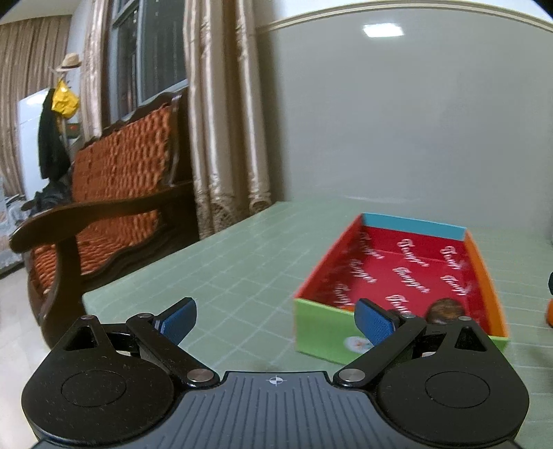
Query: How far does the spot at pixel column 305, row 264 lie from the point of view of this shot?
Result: Around 355 millimetres.
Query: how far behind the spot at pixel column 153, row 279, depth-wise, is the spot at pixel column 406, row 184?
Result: 208 millimetres, approximately.
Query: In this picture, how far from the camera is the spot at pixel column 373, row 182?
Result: The camera is 585 millimetres from the spot at pixel column 373, row 182.
